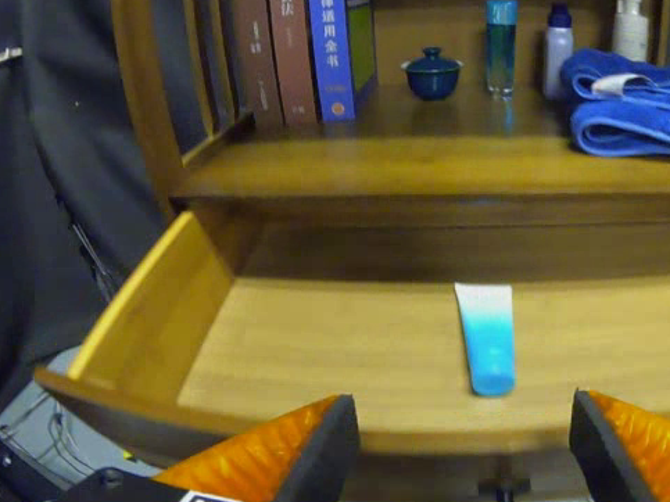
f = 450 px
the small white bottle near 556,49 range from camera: 17.0 inches
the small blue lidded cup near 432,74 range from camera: 18.6 inches
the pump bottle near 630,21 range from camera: 15.2 inches
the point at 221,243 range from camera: 17.5 inches
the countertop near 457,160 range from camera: 14.5 inches
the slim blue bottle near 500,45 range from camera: 17.8 inches
